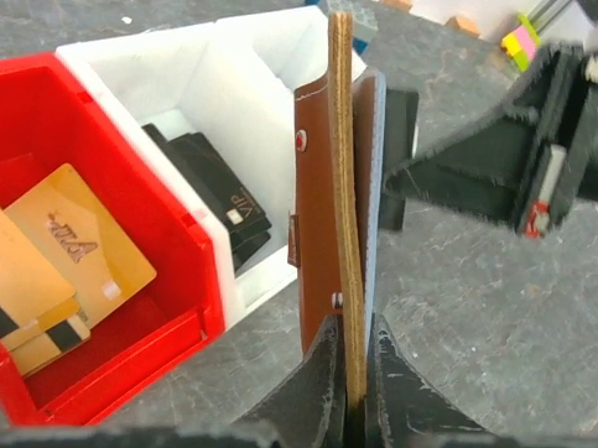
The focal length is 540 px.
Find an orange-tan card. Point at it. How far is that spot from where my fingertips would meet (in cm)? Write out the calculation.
Where the fingertips would meet: at (358, 328), depth: about 14.9 cm
Orange-tan card: at (60, 213), depth: about 30.8 cm
Forward = object depth - fingertip depth = 30.8 - 14.9 = 15.9 cm
Right of the fingertips: about -17.5 cm
Down from the fingertips: about -4.6 cm
Straight-line distance = sqrt(forward^2 + right^2 + down^2) = sqrt(15.9^2 + (-17.5)^2 + (-4.6)^2) = 24.1 cm
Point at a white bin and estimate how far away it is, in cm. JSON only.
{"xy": [208, 77], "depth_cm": 39.3}
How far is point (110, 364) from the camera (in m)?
0.27
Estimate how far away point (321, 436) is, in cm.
7.1
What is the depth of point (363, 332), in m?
0.10
